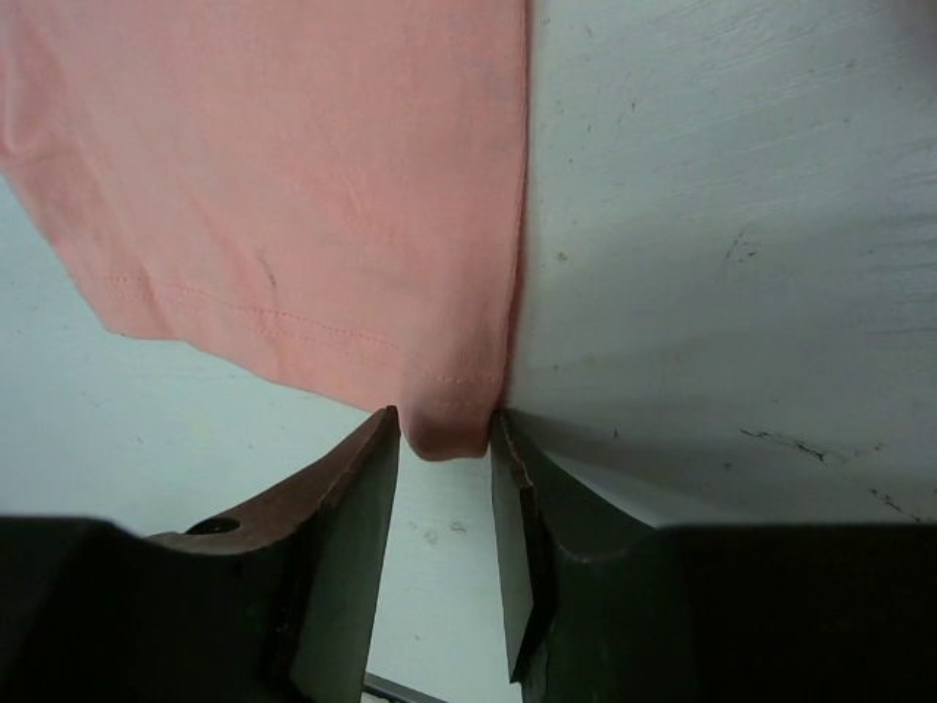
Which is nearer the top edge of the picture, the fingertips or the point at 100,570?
The fingertips.
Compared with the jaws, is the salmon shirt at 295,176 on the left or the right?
Left.
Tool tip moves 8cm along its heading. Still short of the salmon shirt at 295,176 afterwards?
Nope.
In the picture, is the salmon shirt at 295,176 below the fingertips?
Nope.
